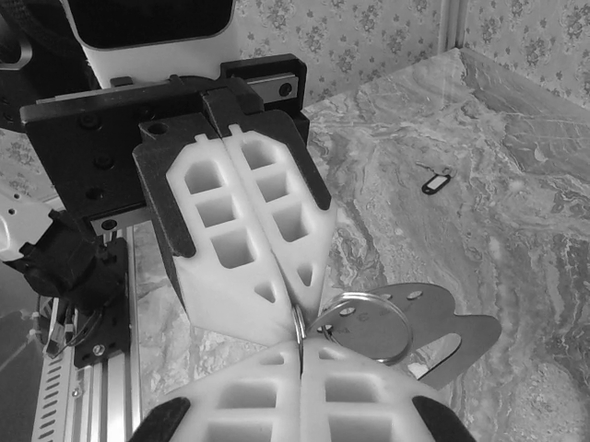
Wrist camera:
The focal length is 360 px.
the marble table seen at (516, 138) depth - 53.6 cm
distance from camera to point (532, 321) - 36.7 cm
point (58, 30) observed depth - 17.5 cm
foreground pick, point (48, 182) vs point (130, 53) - Point (130, 53)
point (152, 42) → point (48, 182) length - 72.7 cm
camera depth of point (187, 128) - 11.4 cm
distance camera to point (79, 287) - 44.0 cm
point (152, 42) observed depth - 11.3 cm
